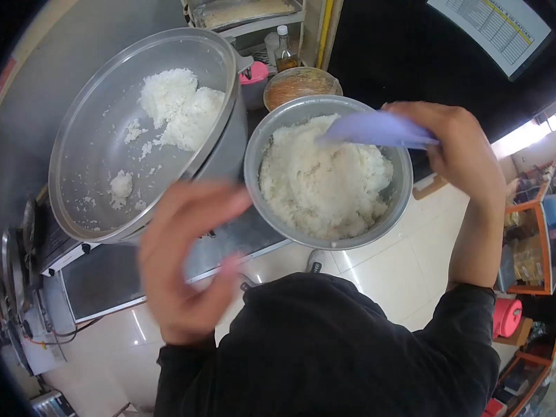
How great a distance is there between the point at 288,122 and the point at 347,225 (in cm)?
29.4

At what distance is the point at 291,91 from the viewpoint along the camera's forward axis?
0.571 m

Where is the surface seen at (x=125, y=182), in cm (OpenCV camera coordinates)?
(-38.7, -6.5, 43.7)

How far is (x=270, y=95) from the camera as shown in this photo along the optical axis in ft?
1.907

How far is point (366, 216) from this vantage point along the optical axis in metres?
0.469

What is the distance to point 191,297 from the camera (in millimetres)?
129

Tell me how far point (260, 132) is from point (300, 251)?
1.321 meters

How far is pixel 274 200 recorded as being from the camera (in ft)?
1.527

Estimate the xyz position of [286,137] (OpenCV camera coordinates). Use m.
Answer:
(0.018, -0.161, 0.466)

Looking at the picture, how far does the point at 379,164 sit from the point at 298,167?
0.618ft

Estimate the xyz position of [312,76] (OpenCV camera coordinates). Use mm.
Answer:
(99, -419, 578)

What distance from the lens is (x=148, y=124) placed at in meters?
0.510

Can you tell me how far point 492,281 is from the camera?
0.182 metres

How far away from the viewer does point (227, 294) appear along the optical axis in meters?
0.139

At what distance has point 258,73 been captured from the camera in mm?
577

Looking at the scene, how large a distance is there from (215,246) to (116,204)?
1.061ft

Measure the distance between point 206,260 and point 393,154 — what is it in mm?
603
